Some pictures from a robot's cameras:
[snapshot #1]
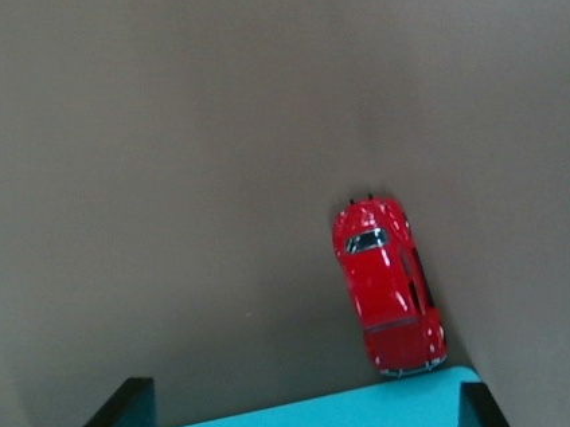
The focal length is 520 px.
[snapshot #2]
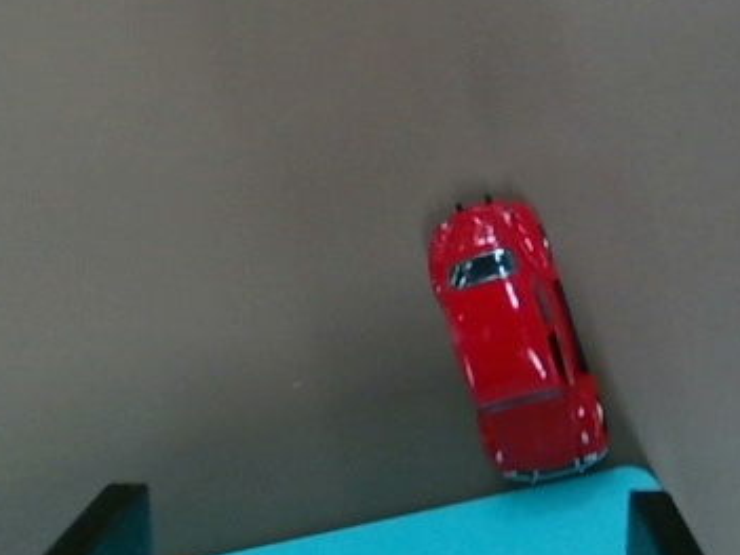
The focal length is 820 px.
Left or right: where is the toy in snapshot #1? Right.
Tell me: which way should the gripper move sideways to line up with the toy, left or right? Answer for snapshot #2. Right.
